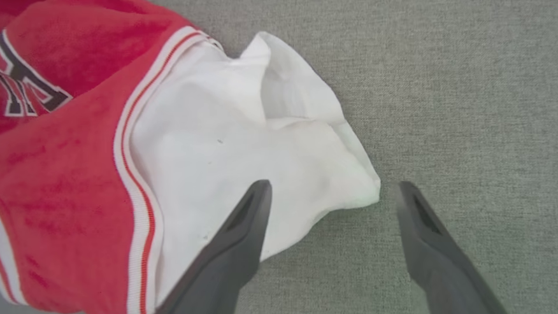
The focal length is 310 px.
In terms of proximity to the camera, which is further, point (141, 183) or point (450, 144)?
point (141, 183)

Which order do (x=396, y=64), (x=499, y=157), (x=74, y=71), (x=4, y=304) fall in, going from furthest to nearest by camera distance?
(x=4, y=304), (x=74, y=71), (x=396, y=64), (x=499, y=157)

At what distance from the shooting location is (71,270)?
0.574 feet

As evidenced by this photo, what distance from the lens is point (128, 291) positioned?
166 mm

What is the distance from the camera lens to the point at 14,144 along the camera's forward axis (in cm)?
19.0

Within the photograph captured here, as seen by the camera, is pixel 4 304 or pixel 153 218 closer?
pixel 153 218

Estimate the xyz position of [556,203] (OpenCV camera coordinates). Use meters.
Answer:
(0.128, 0.023, 0.130)

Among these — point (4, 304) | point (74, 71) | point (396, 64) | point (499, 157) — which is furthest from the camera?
point (4, 304)

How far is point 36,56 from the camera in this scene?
0.18 m

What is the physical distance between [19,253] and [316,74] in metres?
0.18

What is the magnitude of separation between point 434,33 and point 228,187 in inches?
5.26

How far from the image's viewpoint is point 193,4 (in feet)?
0.67

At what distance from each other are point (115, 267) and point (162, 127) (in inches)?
2.83

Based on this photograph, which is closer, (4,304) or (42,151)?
(42,151)

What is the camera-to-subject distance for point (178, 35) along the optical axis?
0.562 ft

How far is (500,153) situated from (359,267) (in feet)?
0.29

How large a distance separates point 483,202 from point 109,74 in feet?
0.68

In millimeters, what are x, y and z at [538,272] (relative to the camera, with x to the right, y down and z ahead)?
(117, 53, 130)

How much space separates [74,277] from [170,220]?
56 mm

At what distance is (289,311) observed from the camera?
0.534 ft

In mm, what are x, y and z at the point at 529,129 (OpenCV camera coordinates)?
(122, -13, 137)

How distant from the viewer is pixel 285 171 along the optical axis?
142 mm

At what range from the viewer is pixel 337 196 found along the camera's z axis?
0.445ft
